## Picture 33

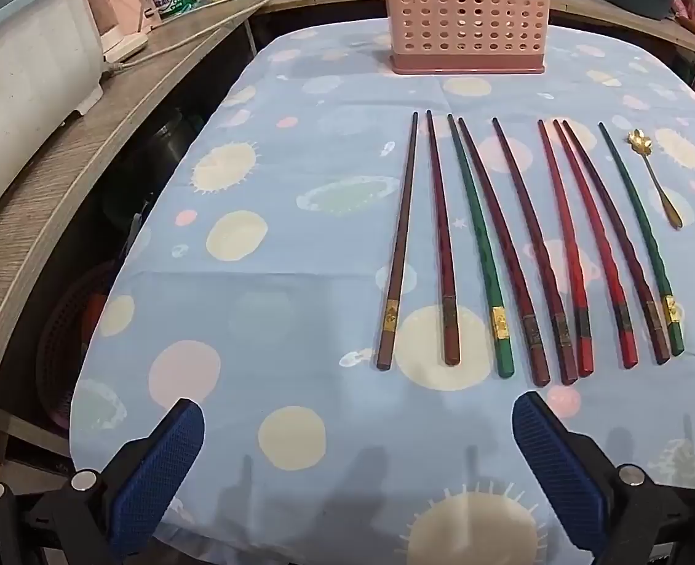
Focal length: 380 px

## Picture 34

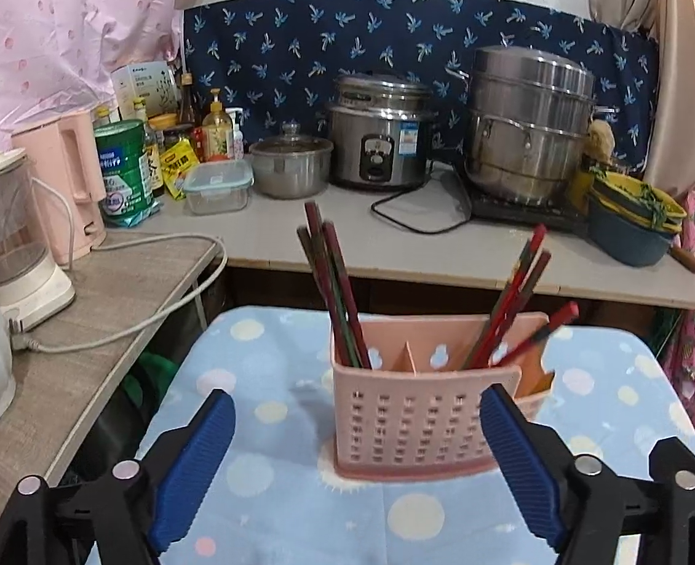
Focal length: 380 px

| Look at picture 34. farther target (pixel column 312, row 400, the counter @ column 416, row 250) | The counter @ column 416, row 250. |
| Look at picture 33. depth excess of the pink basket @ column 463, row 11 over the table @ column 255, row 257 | 6.0 cm. |
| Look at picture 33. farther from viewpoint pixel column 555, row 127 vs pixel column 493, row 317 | Pixel column 555, row 127. |
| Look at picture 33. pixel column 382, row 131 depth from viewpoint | 31.2 cm. |
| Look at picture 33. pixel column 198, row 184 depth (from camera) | 31.0 cm. |
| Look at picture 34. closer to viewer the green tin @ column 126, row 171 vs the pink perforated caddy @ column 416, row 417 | The pink perforated caddy. |
